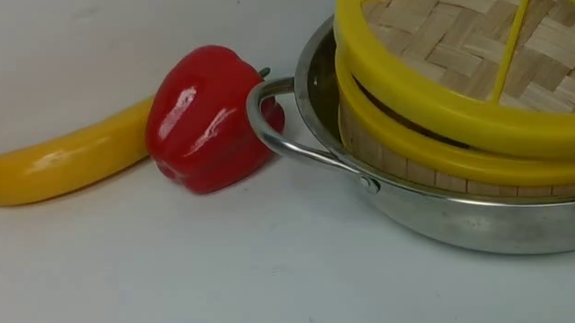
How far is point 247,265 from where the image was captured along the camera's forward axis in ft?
1.589

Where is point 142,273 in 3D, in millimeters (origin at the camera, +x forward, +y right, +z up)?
(492, -84, -66)

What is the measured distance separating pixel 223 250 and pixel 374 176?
0.388 feet

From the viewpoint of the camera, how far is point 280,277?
1.548 ft

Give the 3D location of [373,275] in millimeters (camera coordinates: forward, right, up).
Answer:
(462, 48, -64)

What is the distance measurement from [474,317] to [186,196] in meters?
0.210

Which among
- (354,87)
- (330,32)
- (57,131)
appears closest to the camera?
(354,87)

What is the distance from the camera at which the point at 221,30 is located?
24.24 inches

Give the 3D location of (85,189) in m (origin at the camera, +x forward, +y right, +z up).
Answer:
(0.566, -0.132, -0.019)

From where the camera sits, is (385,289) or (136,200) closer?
(385,289)

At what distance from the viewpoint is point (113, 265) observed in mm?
502

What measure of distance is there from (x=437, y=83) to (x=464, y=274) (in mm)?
109

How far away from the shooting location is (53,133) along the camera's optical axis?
0.622 meters

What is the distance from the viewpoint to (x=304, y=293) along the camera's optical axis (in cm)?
45.8

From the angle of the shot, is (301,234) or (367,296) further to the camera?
(301,234)

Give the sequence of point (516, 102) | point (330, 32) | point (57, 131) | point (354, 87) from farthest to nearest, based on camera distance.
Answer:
point (57, 131) → point (330, 32) → point (354, 87) → point (516, 102)

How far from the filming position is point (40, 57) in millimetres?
586

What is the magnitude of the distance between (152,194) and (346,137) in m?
0.143

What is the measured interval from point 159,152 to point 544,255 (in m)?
0.242

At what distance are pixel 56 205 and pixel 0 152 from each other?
0.289ft

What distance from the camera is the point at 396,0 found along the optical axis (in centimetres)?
48.1

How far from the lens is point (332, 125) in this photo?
0.492 metres

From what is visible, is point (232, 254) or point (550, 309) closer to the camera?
point (550, 309)
